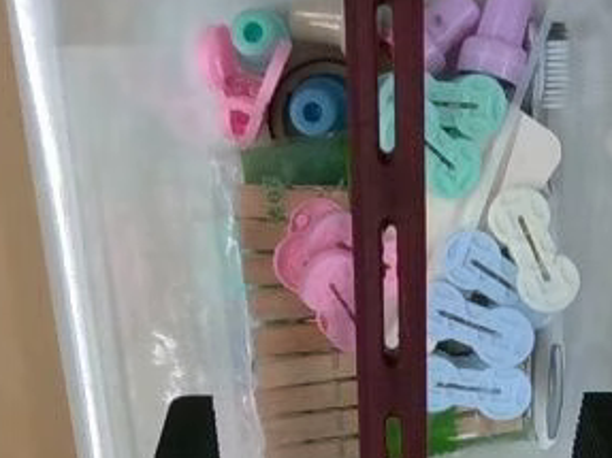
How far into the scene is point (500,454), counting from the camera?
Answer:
Approx. 0.386 meters
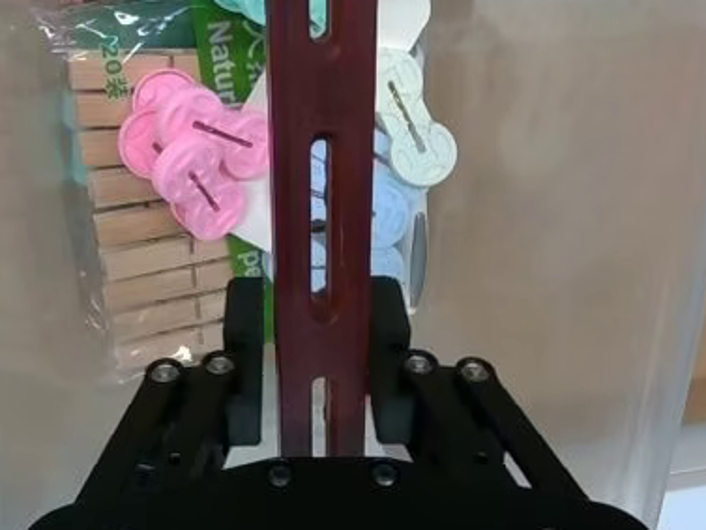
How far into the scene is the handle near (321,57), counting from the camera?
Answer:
Approx. 0.140 meters
